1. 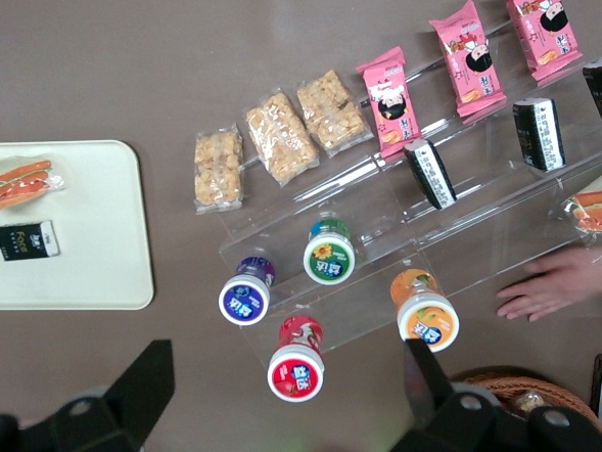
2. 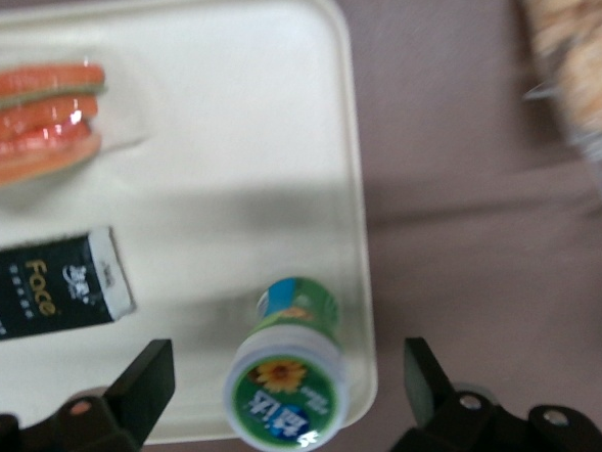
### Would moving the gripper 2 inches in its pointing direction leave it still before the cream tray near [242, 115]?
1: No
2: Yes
2: Yes

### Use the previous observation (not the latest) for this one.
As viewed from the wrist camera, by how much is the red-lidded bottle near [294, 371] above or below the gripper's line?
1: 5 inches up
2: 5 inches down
2: 5 inches down

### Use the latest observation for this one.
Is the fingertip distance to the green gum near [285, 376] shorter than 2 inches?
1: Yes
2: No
1: Yes

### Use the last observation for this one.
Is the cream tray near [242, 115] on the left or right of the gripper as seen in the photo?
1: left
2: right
1: left

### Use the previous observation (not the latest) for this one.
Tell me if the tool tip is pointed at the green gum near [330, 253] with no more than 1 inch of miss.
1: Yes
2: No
2: No

